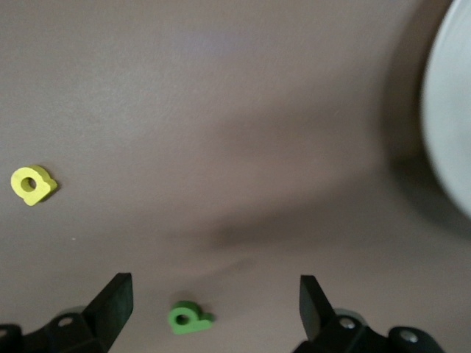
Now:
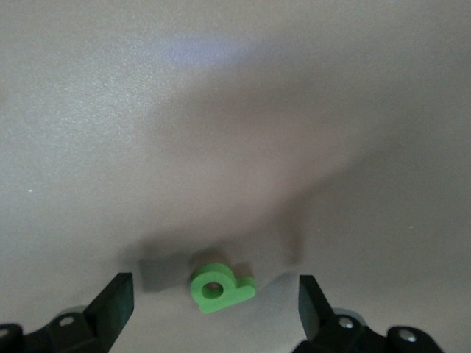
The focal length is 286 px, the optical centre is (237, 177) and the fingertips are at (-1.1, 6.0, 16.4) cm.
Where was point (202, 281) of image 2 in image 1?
[176, 312]
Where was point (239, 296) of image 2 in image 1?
[200, 326]
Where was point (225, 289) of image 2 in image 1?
[191, 320]
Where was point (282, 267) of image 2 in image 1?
[230, 310]
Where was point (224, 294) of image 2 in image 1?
[190, 323]
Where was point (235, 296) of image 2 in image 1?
[198, 326]
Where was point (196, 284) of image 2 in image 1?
[172, 314]
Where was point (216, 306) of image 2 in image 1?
[184, 330]
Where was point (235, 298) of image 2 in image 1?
[198, 327]
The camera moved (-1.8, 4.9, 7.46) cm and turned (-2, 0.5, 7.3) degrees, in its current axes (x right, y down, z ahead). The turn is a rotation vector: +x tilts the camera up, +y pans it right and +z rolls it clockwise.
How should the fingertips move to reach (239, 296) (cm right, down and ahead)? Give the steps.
In image 1: (200, 326)
Lens distortion: small
Without the rotation = (200, 326) rotated by (2, -0.5, -7.3) degrees = (216, 317)
Shift in x = 216 − 239 = -23 px
Pixels from centre = 216 − 237 = -21 px
Depth = (focal length × move right − pixels from centre × move ahead) / shift = (286 × (-1.8) − (-21) × 7.46) / (-23) = (-514.8 − (-156.66)) / (-23) = -358.14 / (-23) = 15.6 cm
Right of the camera = (x − centre x) × depth / focal length = (239 − 237) × 15.6 / 286 = 0.1 cm
Down from the camera = (y − centre y) × depth / focal length = (296 − 177) × 15.6 / 286 = 6.5 cm
Offset = (right, down, depth) − fingertips = (0.1, 6.5, 15.6) − (-1.1, 6.0, 16.4) = (1.2, 0.5, -0.8) cm
Would closing now pinch that exact spot? yes
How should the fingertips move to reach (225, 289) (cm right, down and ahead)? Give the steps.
In image 1: (191, 320)
Lens distortion: small, but the shift is too small to rely on once the turn is undone
Depth ≈ 15.0 cm
Right of the camera = (x − centre x) × depth / focal length = (225 − 237) × 15.0 / 286 = -0.6 cm
Down from the camera = (y − centre y) × depth / focal length = (289 − 177) × 15.0 / 286 = 5.9 cm
Offset = (right, down, depth) − fingertips = (-0.6, 5.9, 15.0) − (-1.1, 6.0, 16.4) = (0.5, -0.1, -1.4) cm
Would closing now pinch that exact spot? yes
